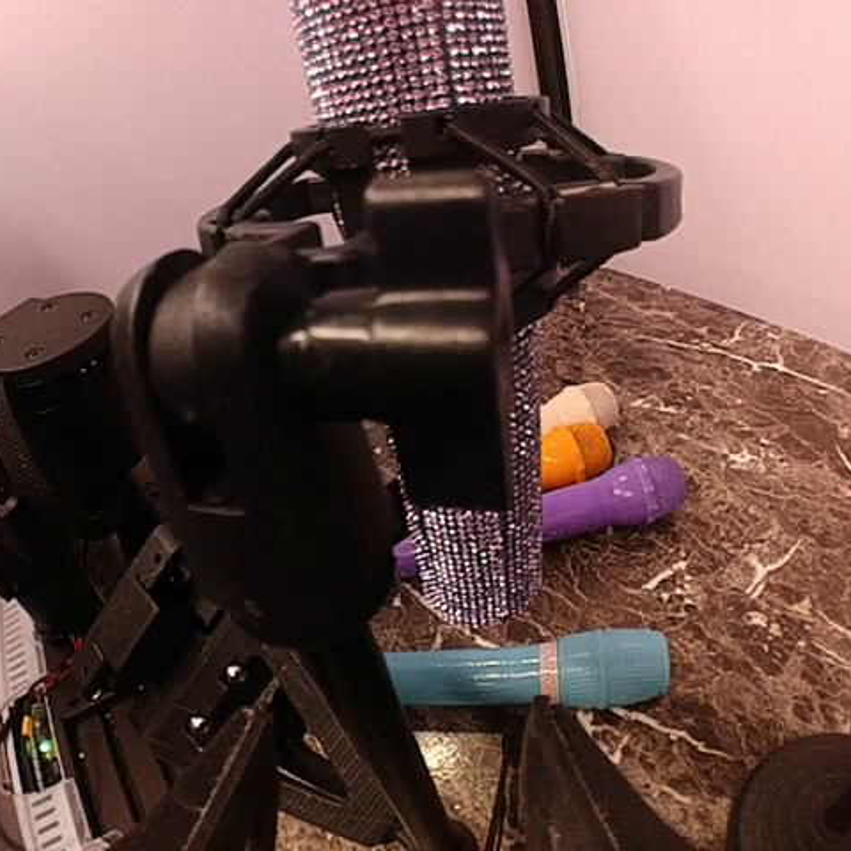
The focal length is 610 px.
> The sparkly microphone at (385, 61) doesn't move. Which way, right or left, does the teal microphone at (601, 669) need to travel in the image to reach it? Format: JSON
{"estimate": "left"}
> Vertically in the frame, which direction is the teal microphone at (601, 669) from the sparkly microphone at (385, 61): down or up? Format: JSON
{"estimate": "down"}
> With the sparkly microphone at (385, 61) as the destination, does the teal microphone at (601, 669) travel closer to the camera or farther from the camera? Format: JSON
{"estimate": "closer"}
